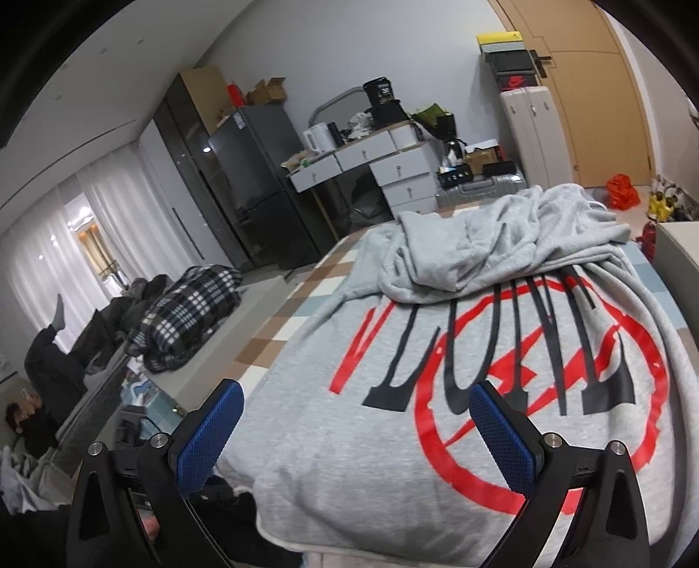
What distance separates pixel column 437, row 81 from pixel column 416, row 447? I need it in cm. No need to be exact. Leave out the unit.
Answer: 185
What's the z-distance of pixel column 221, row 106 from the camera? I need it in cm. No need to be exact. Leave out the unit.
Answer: 159
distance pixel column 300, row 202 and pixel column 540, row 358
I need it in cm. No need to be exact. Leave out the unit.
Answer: 181
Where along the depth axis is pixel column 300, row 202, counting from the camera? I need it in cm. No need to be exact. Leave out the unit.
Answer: 176
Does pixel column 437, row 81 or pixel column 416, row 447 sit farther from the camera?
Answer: pixel column 437, row 81
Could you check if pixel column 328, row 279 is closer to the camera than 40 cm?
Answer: No.
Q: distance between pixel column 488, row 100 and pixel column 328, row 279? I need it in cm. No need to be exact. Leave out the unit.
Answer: 158
